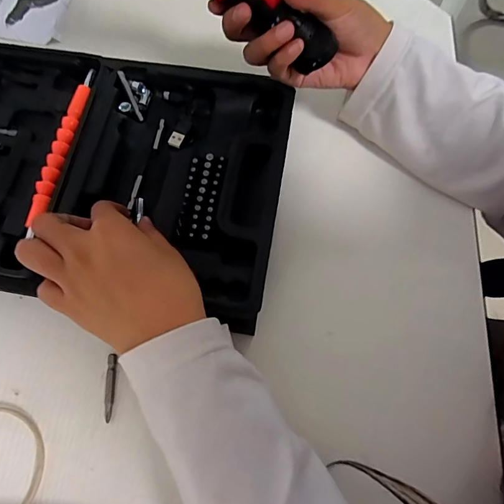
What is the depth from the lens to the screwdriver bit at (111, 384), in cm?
29.0
